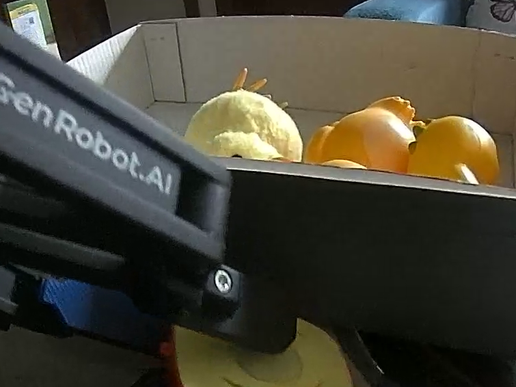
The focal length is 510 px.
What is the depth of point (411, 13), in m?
1.110
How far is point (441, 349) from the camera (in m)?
0.175
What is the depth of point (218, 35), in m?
0.298
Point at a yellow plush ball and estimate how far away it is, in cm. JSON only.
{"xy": [242, 111], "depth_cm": 20.0}
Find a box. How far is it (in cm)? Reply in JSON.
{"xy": [405, 256], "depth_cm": 14.2}
